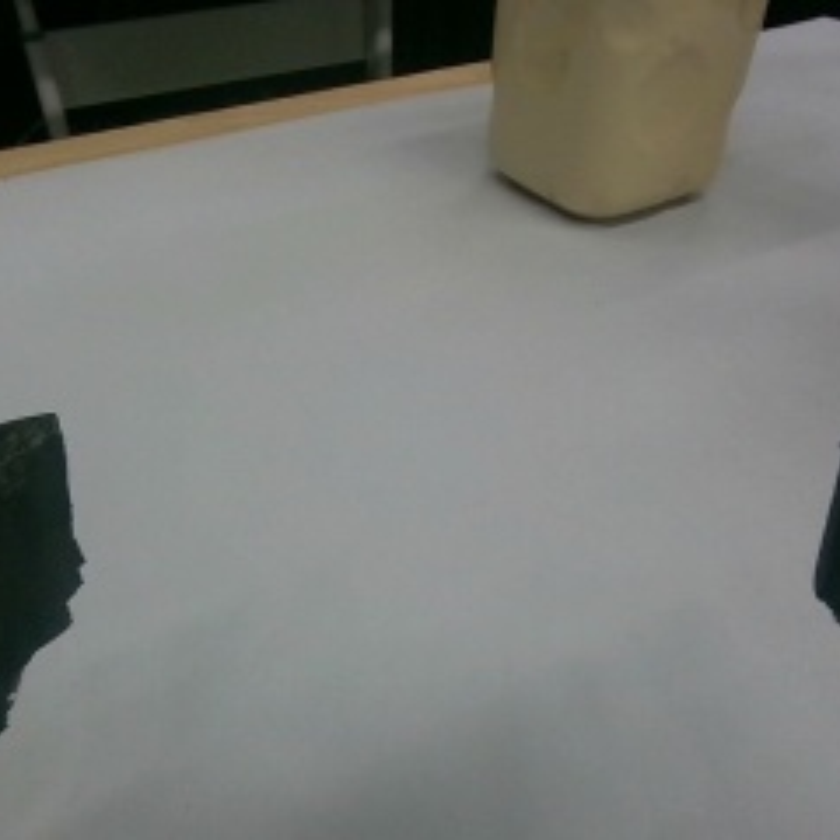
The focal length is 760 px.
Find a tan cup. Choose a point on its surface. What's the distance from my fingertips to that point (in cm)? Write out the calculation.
Where the fingertips would meet: at (439, 471), depth ≈ 11.4 cm
Tan cup: at (617, 99), depth ≈ 27.8 cm
Forward = object depth − fingertip depth = 27.8 − 11.4 = 16.4 cm
Right of the fingertips ≈ 8.0 cm
Down from the fingertips ≈ -12.6 cm
Total distance = √(forward² + right² + down²) = √(16.4² + 8.0² + (-12.6)²) = 22.2 cm
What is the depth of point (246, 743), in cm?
15.0
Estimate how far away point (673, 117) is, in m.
0.291
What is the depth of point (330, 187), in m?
0.348
